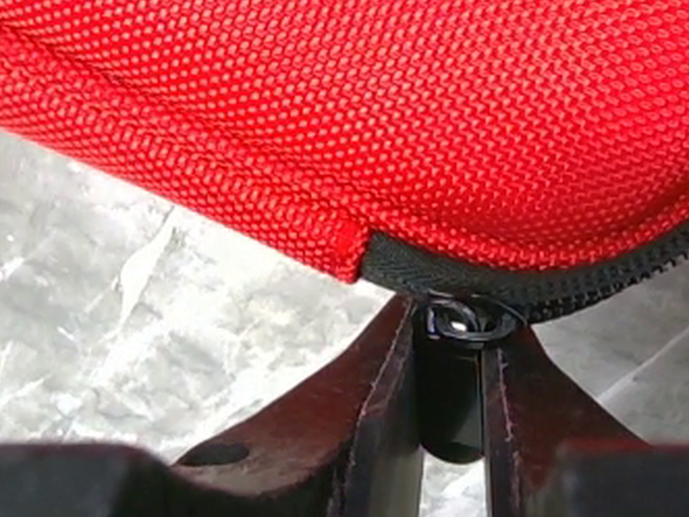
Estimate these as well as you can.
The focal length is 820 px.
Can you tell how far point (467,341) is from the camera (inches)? Around 4.4 inches.
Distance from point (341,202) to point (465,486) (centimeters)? Around 13.0 centimeters.
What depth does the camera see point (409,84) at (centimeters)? Around 10.0 centimeters.
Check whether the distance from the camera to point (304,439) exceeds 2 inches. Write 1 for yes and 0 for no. 1
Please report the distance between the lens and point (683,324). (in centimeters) Around 19.5 centimeters.
